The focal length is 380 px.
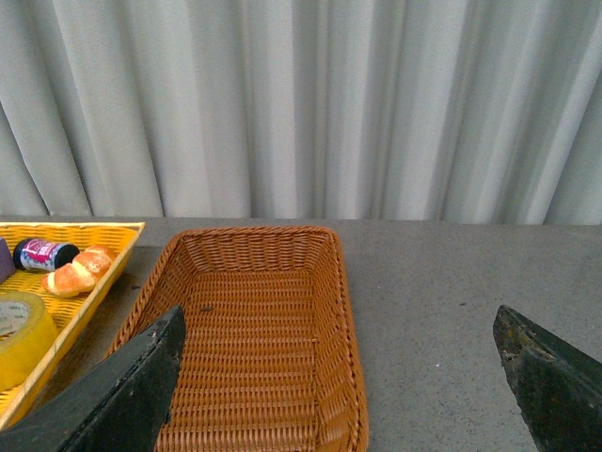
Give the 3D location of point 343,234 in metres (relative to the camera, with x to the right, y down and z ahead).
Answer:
(0.077, 0.008, 0.685)

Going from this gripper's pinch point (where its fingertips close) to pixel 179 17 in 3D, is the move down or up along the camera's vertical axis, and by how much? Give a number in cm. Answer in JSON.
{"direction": "up", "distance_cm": 33.6}

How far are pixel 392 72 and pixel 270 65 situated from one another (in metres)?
0.206

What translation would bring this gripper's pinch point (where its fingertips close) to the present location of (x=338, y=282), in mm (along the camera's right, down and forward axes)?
(36, 39, 352)

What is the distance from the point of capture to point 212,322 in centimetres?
46.7

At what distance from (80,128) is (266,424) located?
0.590m

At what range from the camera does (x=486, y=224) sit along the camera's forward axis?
0.713 meters

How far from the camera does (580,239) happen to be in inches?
26.03

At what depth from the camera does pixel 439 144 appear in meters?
0.651

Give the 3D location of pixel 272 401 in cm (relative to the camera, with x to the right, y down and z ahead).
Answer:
(-2.9, 17.0, 37.1)

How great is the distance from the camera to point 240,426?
0.349m

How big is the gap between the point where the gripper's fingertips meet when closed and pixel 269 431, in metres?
0.297

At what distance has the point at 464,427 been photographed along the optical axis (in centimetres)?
36.0

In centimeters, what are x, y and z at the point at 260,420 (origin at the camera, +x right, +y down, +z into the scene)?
(-4.0, 18.1, 35.5)

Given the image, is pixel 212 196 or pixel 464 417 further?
pixel 212 196

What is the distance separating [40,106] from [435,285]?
2.286 ft

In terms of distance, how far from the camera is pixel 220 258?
559mm

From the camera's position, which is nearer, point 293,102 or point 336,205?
point 293,102

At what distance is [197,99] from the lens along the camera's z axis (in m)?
0.607

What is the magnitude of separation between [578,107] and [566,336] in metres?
0.389

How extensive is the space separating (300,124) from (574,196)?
538 millimetres

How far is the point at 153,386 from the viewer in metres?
0.082

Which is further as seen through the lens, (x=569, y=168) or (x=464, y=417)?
(x=569, y=168)

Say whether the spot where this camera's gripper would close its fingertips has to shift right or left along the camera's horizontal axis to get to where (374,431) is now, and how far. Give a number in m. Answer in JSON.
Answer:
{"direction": "right", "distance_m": 0.062}

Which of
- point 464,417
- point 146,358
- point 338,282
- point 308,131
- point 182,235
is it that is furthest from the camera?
point 308,131

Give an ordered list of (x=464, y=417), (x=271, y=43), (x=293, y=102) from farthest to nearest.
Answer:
(x=293, y=102)
(x=271, y=43)
(x=464, y=417)

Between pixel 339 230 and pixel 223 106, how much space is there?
29.7 centimetres
